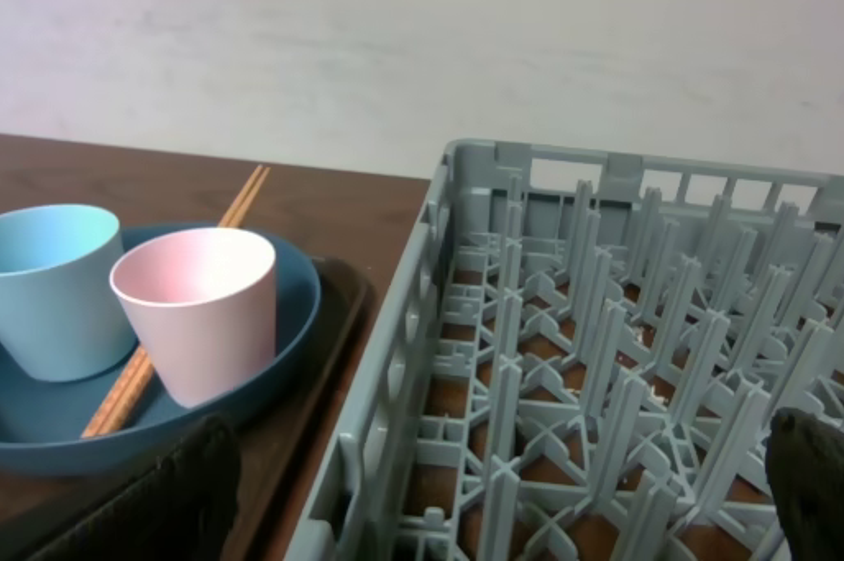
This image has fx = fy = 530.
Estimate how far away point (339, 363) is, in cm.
34.6
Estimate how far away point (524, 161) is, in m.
0.450
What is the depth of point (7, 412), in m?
0.284
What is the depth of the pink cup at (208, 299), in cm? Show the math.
Actual size ≈ 9.2 cm
Opposite edges: (174, 233), (249, 377)
Apparent size = √((249 - 174)² + (377 - 233)²) = 162 px
Depth = focal length · actual size / apparent size = 530 · 9.2 / 162 = 30.1 cm
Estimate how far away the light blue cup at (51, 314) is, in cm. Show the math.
Actual size ≈ 10.2 cm
Opposite edges: (37, 207), (60, 381)
Apparent size = √((60 - 37)² + (381 - 207)²) = 176 px
Depth = focal length · actual size / apparent size = 530 · 10.2 / 176 = 30.7 cm
